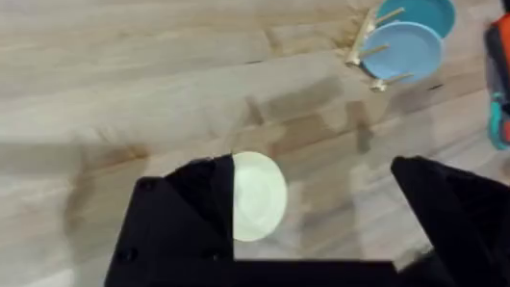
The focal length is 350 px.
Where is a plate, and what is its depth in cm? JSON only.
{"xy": [259, 195], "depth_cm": 46.6}
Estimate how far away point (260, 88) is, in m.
0.492
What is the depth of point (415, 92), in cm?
65.0
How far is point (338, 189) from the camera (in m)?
0.538
